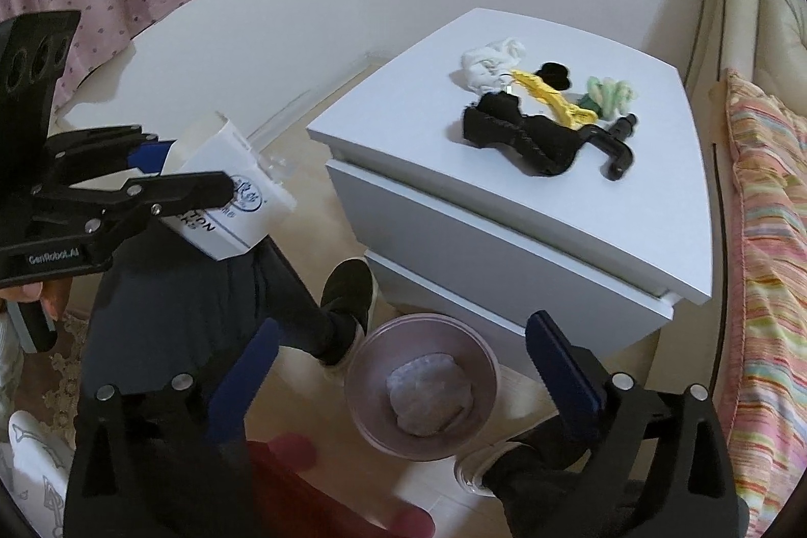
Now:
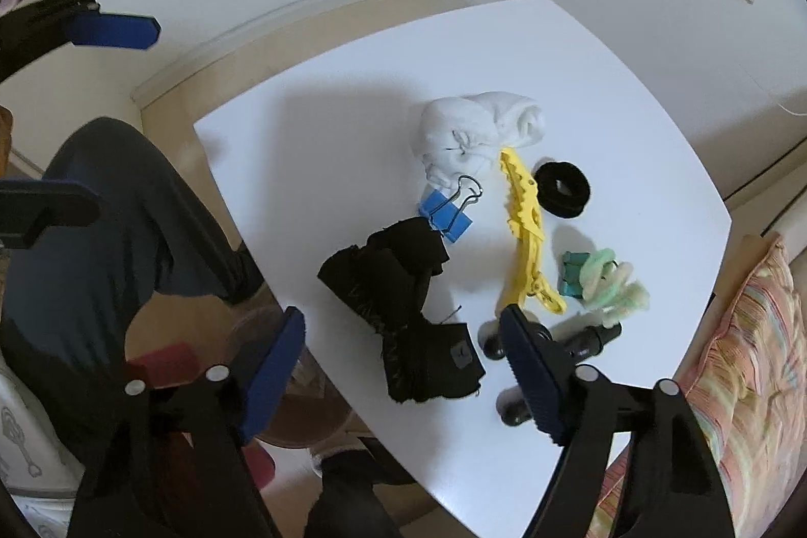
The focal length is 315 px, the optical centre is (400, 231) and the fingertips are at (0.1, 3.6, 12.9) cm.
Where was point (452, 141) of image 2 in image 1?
[483, 68]
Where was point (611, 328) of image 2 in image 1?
[629, 116]
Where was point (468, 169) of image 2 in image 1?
[501, 75]
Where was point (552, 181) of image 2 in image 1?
[546, 73]
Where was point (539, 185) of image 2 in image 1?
[540, 76]
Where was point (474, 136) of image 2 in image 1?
[494, 60]
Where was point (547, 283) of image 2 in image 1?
[576, 106]
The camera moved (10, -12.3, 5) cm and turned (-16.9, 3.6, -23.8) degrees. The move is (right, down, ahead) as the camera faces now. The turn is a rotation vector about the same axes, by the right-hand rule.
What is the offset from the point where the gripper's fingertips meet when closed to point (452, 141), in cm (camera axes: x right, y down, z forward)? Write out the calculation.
In image 1: (483, 68)
Lens distortion: too large to triangulate
Estimated depth ≈ 15.2 cm
Right of the camera ≈ 2.6 cm
Down from the camera ≈ -4.5 cm
From the fingertips = (right, down, depth) − fingertips = (2.6, -4.5, 15.2) − (0.1, 3.6, 12.9) = (2.5, -8.1, 2.3) cm
Between the fingers? no
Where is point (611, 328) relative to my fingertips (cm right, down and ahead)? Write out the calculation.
In image 1: (629, 116)
Lens distortion: too large to triangulate
Estimated depth ≈ 13.9 cm
Right of the camera ≈ 11.7 cm
Down from the camera ≈ 5.4 cm
From the fingertips = (right, down, depth) − fingertips = (11.7, 5.4, 13.9) − (0.1, 3.6, 12.9) = (11.6, 1.8, 1.0) cm
Between the fingers? no
